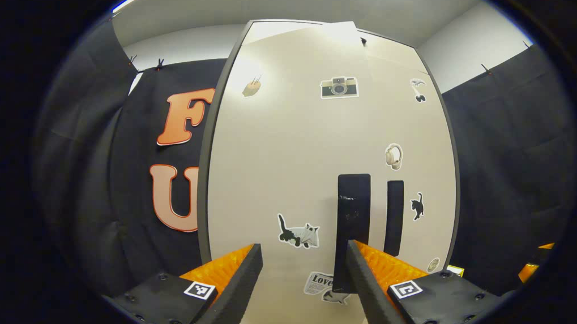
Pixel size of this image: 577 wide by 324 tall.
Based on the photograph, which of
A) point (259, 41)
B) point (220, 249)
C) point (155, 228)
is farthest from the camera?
point (155, 228)

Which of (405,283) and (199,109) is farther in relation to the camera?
(199,109)

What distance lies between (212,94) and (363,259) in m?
0.899

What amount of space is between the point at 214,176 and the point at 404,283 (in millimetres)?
271

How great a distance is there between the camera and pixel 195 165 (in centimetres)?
68.2

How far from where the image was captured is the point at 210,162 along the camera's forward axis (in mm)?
268

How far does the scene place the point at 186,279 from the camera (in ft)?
0.253

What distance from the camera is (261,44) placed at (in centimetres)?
33.0

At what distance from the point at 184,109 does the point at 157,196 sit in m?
0.466

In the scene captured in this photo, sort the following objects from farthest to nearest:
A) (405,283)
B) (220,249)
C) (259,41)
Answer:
(259,41)
(220,249)
(405,283)

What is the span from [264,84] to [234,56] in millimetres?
136

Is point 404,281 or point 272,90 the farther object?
point 272,90

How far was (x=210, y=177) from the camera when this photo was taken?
26.2cm

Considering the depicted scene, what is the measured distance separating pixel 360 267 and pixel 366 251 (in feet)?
0.085

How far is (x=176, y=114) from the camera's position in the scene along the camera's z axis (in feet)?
2.335

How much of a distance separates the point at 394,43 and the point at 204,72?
887mm

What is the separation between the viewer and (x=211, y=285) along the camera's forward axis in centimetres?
7.5

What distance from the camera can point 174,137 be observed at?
0.689 m

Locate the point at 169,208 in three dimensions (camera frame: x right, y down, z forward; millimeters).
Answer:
(-518, 225, 638)

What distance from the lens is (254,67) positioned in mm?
307

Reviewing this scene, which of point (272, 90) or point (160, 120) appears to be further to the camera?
point (160, 120)

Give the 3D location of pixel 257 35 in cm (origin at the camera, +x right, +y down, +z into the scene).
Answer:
(-8.7, -35.9, 34.4)

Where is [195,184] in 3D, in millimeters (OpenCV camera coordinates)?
(-381, 104, 668)
